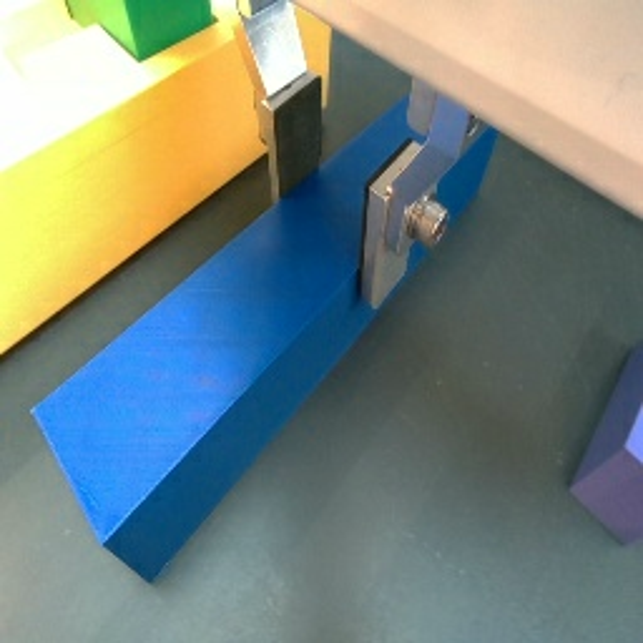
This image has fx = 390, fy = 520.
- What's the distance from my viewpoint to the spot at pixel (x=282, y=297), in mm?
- Approximately 137mm.
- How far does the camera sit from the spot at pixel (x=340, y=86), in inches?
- Approximately 9.8in.
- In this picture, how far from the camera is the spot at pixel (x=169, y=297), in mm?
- Approximately 135mm.
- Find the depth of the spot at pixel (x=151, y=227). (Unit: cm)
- Approximately 17.5cm.
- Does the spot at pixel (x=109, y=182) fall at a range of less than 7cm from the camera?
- No.
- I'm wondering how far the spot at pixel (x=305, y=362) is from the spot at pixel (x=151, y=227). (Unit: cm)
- Approximately 8.7cm.
